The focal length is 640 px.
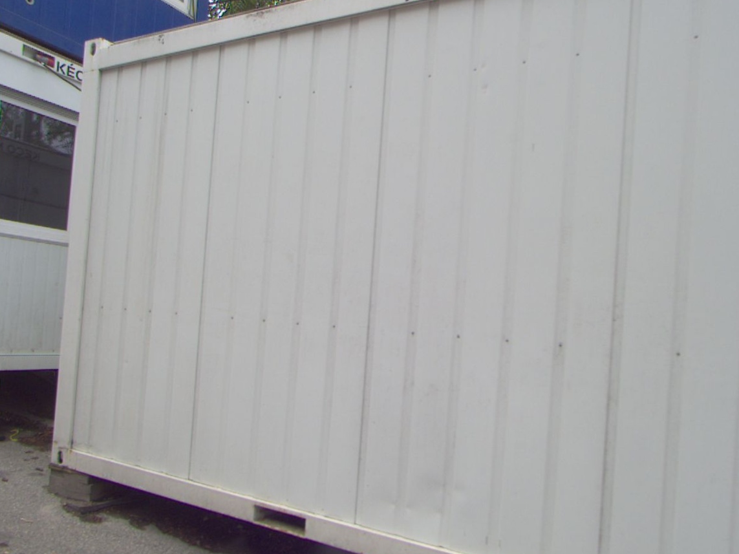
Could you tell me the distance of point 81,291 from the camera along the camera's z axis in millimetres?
4351

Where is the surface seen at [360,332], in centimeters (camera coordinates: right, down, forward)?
(-5, 27, 318)

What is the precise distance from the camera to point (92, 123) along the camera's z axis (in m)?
4.41

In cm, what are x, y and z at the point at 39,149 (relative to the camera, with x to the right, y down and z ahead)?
(-441, -162, 871)

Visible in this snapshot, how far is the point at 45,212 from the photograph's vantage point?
311 inches

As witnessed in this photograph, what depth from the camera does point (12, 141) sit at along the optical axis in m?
8.94

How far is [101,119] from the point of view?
172 inches

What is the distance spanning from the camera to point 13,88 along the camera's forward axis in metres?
5.63

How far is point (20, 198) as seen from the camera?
764 centimetres

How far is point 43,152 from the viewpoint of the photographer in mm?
8562

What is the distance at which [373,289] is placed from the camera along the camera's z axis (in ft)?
10.4

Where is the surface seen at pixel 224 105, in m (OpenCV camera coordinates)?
(-0.85, -0.95, 3.79)
